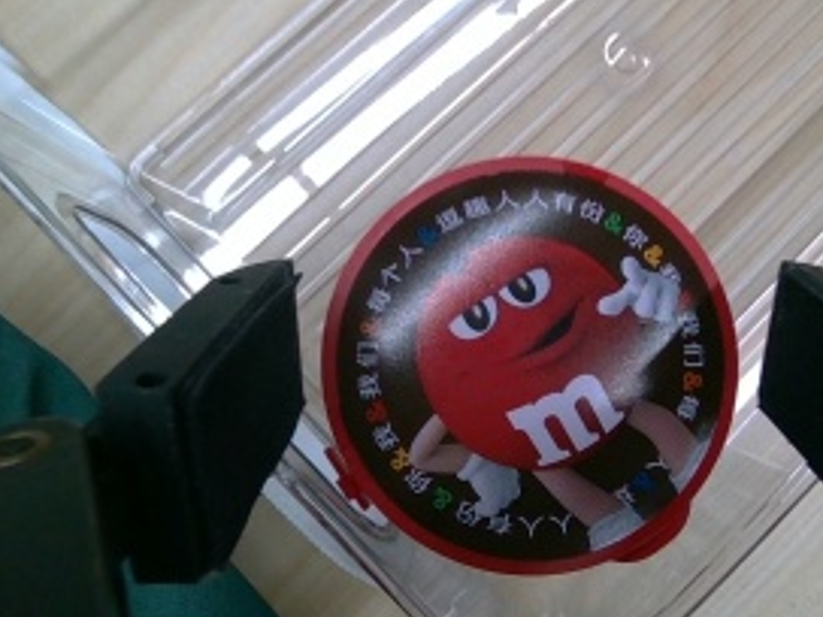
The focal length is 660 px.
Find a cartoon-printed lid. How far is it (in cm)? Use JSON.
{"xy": [527, 355], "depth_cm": 8.6}
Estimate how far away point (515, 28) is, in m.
0.193
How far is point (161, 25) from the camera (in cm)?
19.0
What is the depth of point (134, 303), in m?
0.179
